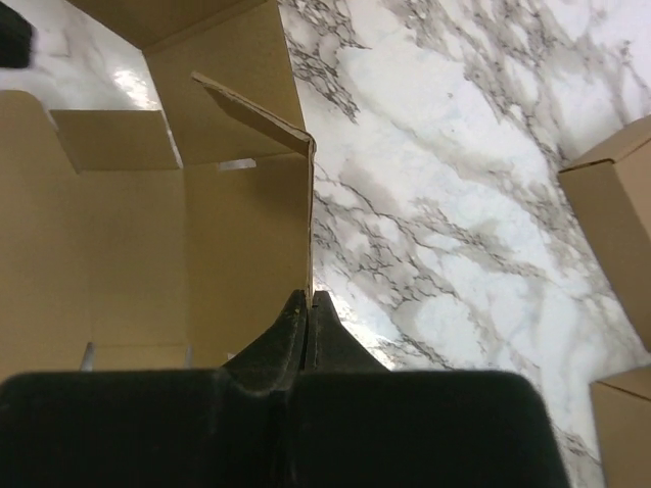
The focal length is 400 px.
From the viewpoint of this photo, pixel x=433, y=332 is 30.4 cm away.
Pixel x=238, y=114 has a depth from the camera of 18.0 cm.
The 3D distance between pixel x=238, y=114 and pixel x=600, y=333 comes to 34.1 cm.
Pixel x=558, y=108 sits 33.1 cm from the camera.
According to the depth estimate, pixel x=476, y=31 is 31.8 cm from the camera.
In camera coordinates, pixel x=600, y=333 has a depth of 33.5 cm.
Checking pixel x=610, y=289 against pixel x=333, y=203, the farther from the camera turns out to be pixel x=610, y=289.
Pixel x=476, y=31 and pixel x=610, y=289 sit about 24.4 cm from each other.
